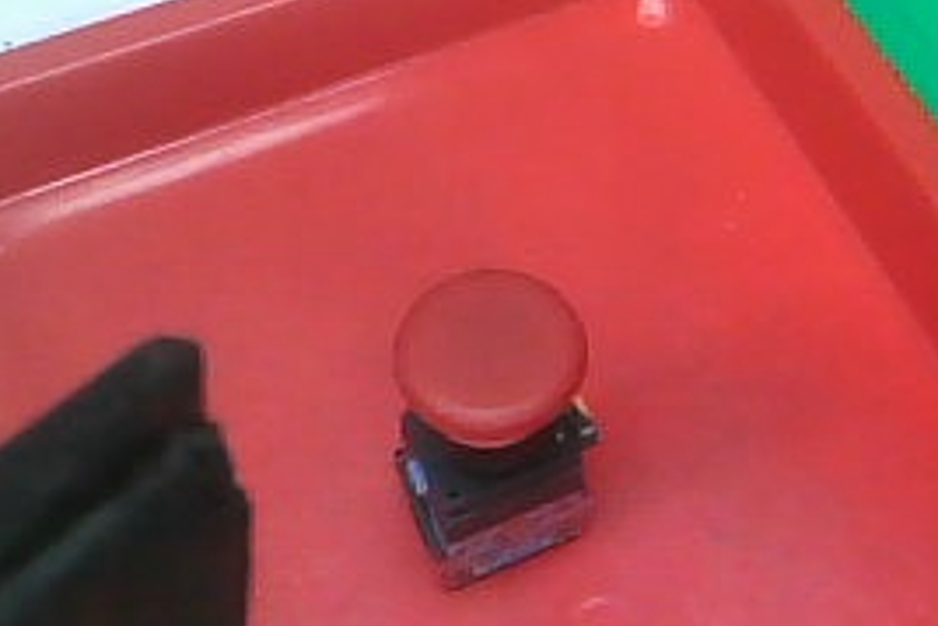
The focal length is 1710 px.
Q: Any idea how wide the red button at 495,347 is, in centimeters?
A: 3.6 cm
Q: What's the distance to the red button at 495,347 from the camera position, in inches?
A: 13.3 in
